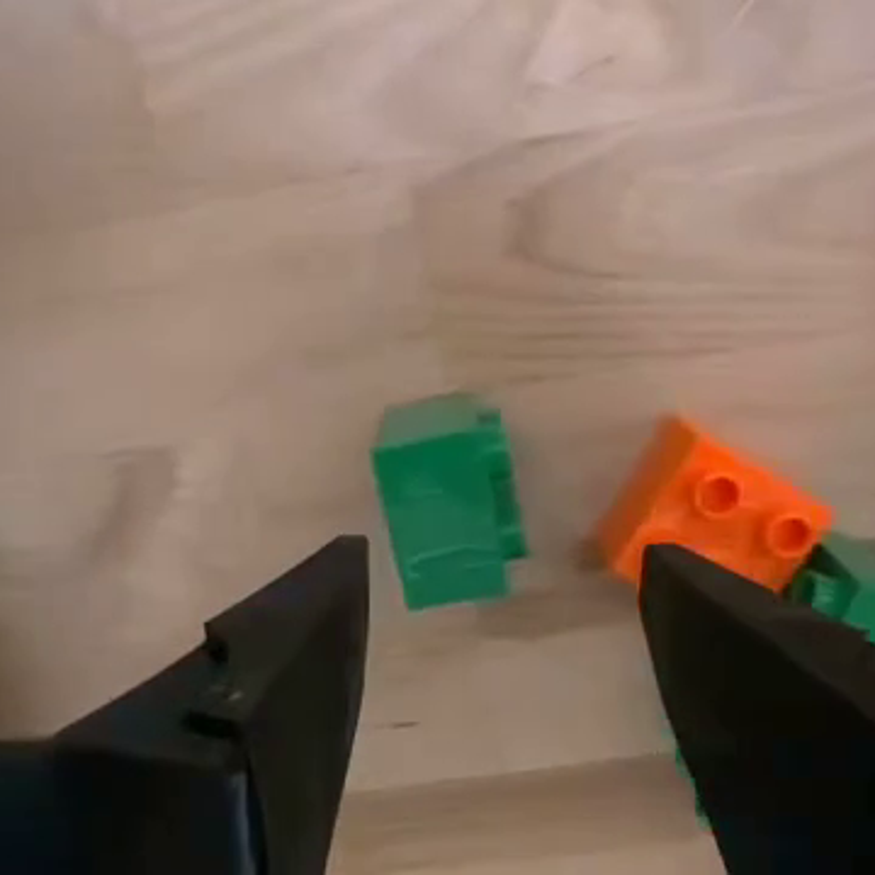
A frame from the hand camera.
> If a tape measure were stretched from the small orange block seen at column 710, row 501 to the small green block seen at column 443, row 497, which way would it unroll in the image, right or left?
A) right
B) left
B
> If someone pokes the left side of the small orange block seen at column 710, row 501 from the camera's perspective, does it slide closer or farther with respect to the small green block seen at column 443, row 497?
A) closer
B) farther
B
